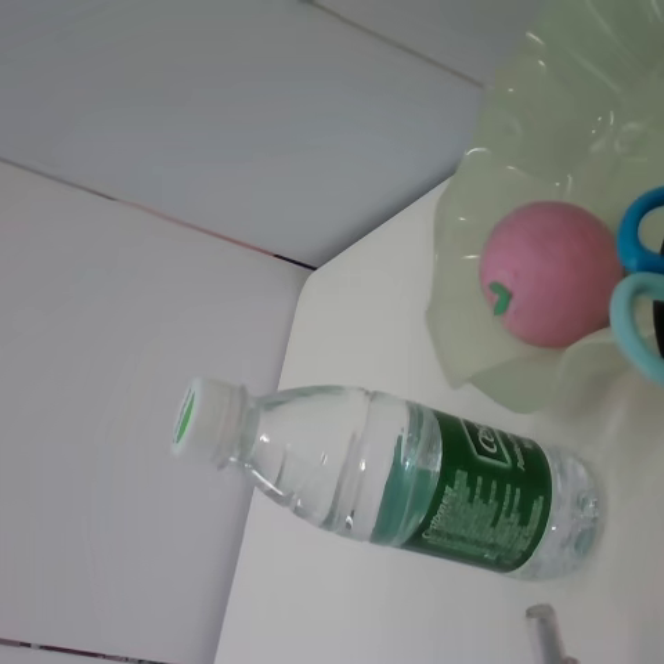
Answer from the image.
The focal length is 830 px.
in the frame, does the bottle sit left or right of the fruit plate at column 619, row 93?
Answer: left
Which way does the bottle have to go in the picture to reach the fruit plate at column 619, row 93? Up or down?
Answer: up
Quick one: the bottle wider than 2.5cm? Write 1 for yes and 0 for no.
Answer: 1
